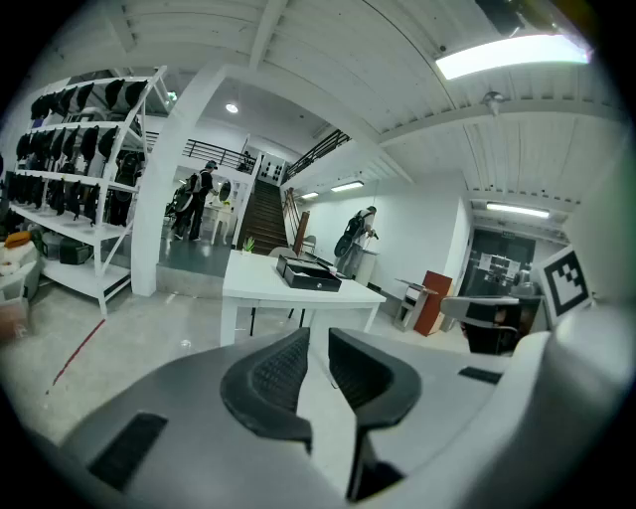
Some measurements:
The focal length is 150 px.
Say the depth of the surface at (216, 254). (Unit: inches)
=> about 91.5 inches
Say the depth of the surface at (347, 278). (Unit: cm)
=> about 104.9 centimeters
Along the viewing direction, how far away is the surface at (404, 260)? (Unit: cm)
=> about 271.7 centimeters
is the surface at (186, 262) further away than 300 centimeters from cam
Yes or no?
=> no
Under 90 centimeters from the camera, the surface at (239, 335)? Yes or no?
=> no
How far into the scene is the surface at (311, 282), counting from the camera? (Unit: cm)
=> about 61.2 centimeters
